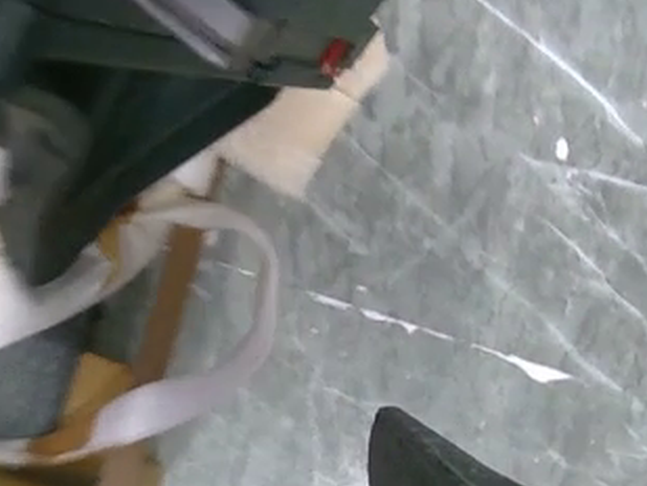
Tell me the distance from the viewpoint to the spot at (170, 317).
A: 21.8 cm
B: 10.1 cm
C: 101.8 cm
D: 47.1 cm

A

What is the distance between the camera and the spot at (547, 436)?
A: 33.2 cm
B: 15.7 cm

A

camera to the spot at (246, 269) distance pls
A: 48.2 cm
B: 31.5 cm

B

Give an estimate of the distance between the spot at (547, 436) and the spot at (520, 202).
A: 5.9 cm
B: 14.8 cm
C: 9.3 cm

C

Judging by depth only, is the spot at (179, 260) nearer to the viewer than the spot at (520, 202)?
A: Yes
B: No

A

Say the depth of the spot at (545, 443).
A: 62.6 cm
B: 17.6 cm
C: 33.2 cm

C

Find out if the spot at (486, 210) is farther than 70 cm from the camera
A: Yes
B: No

B

